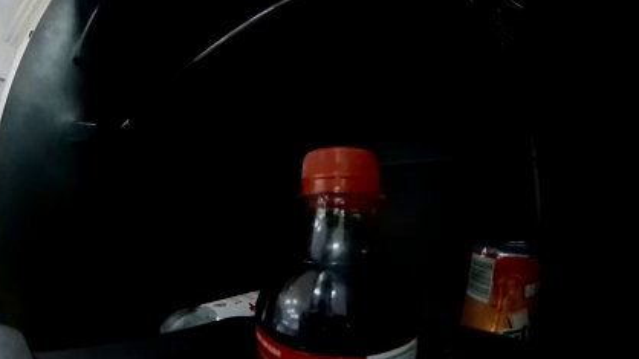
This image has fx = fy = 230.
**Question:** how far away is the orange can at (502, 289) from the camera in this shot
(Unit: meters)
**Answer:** ~0.154 m.

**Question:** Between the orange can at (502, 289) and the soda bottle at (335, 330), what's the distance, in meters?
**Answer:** ~0.166 m.

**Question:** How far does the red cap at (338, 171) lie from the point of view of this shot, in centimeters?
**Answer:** ~7.4 cm.

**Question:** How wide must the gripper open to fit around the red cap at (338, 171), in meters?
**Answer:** ~0.015 m.

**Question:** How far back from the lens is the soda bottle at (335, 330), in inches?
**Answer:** ~2.3 in.

